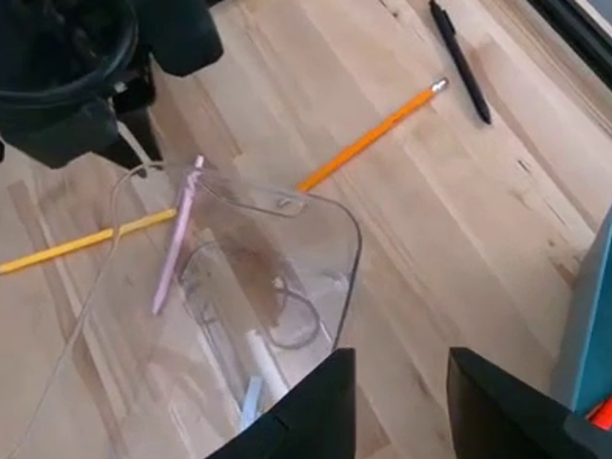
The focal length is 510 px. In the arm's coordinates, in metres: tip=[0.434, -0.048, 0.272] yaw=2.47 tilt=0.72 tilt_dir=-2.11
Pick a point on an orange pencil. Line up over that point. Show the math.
Orange pencil: at (608, 414)
Spot straight below the gripper: (417, 439)
Gap right in the picture ≈ 0.136 m
Gap up in the picture ≈ 0.016 m
Picture right, in the arm's axes = (cos(yaw), sin(yaw)) = (cos(2.47), sin(2.47)) = (-0.783, 0.622)
Picture up, in the arm's axes = (-sin(yaw), cos(yaw)) = (-0.622, -0.783)
Move = gap right * picture right + gap up * picture up = 0.136 * (-0.783, 0.622) + 0.016 * (-0.622, -0.783) = (-0.116, 0.072) m
Target = tip + move = (0.434, -0.048) + (-0.116, 0.072) = (0.318, 0.024) m
Distance to move = sqrt((-0.116)^2 + 0.072^2) = 0.137 m
Lined up before the move (within 0.02 m)? 0.137 >= 0.02, so no
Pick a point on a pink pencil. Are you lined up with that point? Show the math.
Pink pencil: at (188, 189)
Spot straight below the gripper: (417, 439)
Gap right in the picture ≈ -0.195 m
Gap up in the picture ≈ 0.209 m
Picture right, in the arm's axes = (cos(yaw), sin(yaw)) = (cos(2.47), sin(2.47)) = (-0.783, 0.622)
Picture up, in the arm's axes = (-sin(yaw), cos(yaw)) = (-0.622, -0.783)
Move = gap right * picture right + gap up * picture up = -0.195 * (-0.783, 0.622) + 0.209 * (-0.622, -0.783) = (0.023, -0.285) m
Target = tip + move = (0.434, -0.048) + (0.023, -0.285) = (0.457, -0.333) m
Distance to move = sqrt(0.023^2 + (-0.285)^2) = 0.286 m
Lined up (within 0.02 m)? 0.286 >= 0.02, so no
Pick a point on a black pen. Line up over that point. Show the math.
Black pen: at (466, 72)
Spot straight below the gripper: (417, 439)
Gap right in the picture ≈ 0.053 m
Gap up in the picture ≈ 0.318 m
Picture right, in the arm's axes = (cos(yaw), sin(yaw)) = (cos(2.47), sin(2.47)) = (-0.783, 0.622)
Picture up, in the arm's axes = (-sin(yaw), cos(yaw)) = (-0.622, -0.783)
Move = gap right * picture right + gap up * picture up = 0.053 * (-0.783, 0.622) + 0.318 * (-0.622, -0.783) = (-0.239, -0.216) m
Target = tip + move = (0.434, -0.048) + (-0.239, -0.216) = (0.195, -0.264) m
Distance to move = sqrt((-0.239)^2 + (-0.216)^2) = 0.322 m
Lined up before the move (within 0.02 m)? 0.322 >= 0.02, so no
